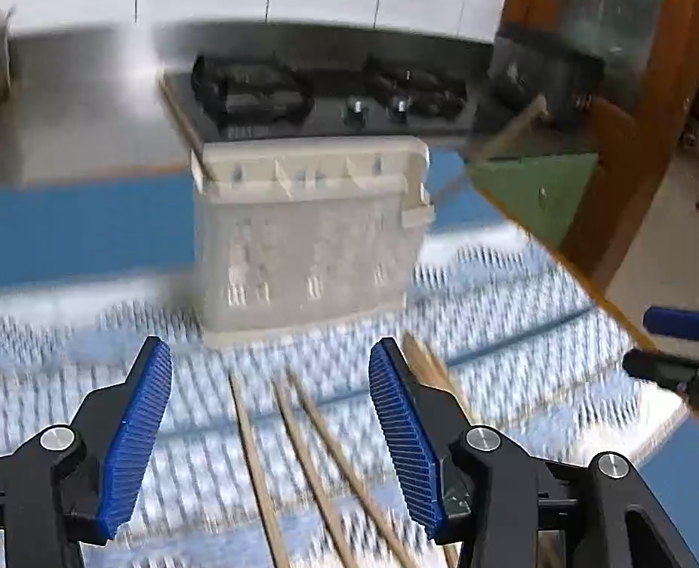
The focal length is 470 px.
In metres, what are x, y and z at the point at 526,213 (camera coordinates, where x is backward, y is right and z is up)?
(-1.152, 0.469, 0.172)

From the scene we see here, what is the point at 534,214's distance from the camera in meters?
1.182

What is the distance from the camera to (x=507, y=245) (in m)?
0.568

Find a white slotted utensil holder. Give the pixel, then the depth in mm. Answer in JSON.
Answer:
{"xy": [311, 239], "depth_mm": 330}

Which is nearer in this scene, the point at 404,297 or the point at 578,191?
the point at 404,297

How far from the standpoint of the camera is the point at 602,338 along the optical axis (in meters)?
0.473

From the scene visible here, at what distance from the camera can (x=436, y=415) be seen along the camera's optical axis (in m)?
0.092

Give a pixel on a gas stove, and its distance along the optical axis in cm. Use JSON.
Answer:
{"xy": [326, 96], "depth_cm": 95.9}

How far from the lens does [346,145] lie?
1.212 feet

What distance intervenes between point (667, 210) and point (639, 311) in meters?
0.394

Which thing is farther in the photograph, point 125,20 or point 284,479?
point 125,20

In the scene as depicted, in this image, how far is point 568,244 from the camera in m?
1.392

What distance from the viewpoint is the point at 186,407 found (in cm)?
31.7

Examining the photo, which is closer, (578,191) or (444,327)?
(444,327)

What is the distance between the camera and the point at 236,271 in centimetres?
32.7

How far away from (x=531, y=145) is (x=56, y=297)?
1.044 metres

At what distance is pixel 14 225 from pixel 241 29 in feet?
2.681

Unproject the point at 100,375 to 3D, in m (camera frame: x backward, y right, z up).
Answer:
(-0.315, -0.186, -0.074)

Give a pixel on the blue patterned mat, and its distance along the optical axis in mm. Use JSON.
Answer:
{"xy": [39, 392], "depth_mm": 286}

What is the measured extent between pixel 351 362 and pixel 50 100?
2.650 ft
